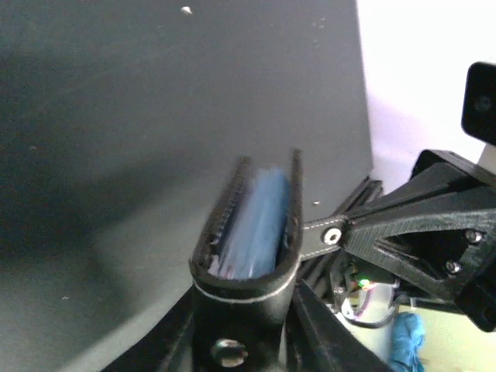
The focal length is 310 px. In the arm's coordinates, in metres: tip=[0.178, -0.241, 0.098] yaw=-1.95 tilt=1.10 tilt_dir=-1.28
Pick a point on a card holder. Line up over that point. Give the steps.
Card holder: pixel (240, 314)
Spot straight below the gripper: (94, 270)
Offset right in the image ≈ -0.024 m (measured in the arm's xy plane; from this camera angle, the point appears right of the landing spot)
Offset up in the image ≈ 0.000 m
Image right, in the arm's axes = (cos(yaw), sin(yaw)) = (cos(-1.95), sin(-1.95)) = (-0.370, -0.929)
Image up, in the arm's axes = (-sin(yaw), cos(yaw)) = (0.929, -0.370)
Move = offset right · image right + offset up · image up = -0.024 · (-0.370, -0.929) + 0.000 · (0.929, -0.370) = (0.009, 0.022) m
Goal = tip + move = (0.178, -0.241) + (0.009, 0.022) = (0.187, -0.219) m
Distance to move = √(0.009² + 0.022²) = 0.024 m
Lined up to begin with (within 0.02 m)? 0.024 ≥ 0.02, so no
